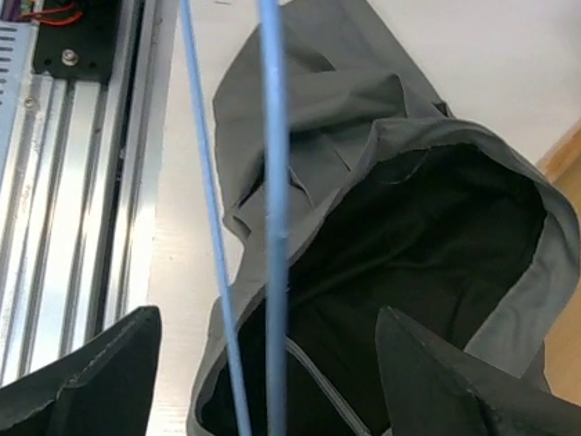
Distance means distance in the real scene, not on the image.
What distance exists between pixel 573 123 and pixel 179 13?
0.389 m

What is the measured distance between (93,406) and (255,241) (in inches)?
12.62

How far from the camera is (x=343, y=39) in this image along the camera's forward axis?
0.506 meters

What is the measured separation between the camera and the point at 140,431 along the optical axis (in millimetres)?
125

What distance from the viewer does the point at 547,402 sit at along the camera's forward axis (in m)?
0.083

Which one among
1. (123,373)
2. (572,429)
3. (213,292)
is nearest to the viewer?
(572,429)

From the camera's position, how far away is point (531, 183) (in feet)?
1.223

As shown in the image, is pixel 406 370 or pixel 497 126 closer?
pixel 406 370

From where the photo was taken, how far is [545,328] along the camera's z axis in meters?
0.334

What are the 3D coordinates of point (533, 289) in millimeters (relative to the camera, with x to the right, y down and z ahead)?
(159, 47, 356)

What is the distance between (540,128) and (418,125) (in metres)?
0.225

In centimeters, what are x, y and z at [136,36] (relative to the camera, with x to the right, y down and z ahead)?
(-14.7, -17.1, 51.8)

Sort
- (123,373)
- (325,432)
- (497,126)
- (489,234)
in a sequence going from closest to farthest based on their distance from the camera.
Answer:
(123,373)
(325,432)
(489,234)
(497,126)

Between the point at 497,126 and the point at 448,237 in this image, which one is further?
the point at 497,126

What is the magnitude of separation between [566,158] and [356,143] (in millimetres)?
175

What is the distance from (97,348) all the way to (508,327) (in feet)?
0.998

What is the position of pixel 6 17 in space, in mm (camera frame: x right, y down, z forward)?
(-266, -187, 505)

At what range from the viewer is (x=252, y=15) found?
53.0cm

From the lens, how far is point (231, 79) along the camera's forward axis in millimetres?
495

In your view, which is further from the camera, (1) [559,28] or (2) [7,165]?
(1) [559,28]

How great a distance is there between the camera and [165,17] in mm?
525

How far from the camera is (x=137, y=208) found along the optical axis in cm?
46.1

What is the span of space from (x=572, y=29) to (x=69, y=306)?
54.4 cm
